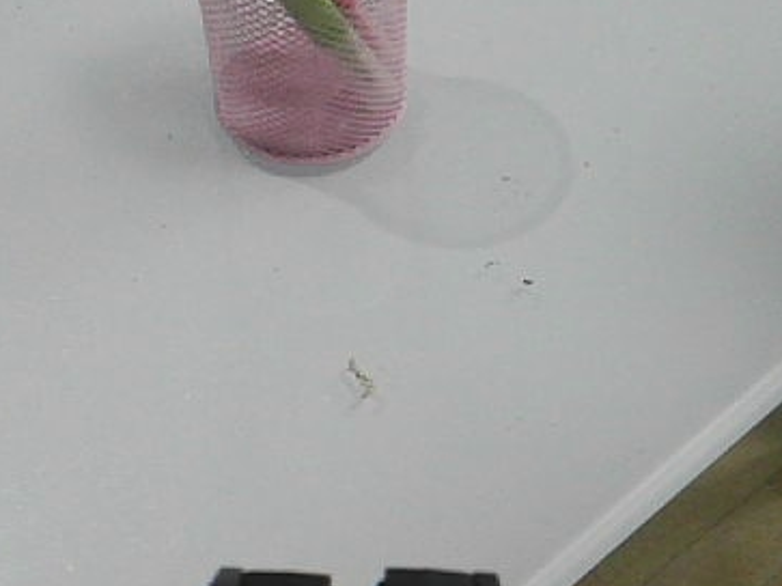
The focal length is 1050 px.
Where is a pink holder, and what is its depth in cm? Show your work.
Position in the image: (304, 22)
Edges: (210, 50), (403, 50)
Apparent span = 403 - 210 = 193 px
Physical span ≈ 7.3 cm
Depth = focal length * physical span / apparent span = 1050 * 7.3 / 193 = 39.7 cm
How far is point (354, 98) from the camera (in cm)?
40.3
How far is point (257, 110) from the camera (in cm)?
41.1
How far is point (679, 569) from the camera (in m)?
1.15
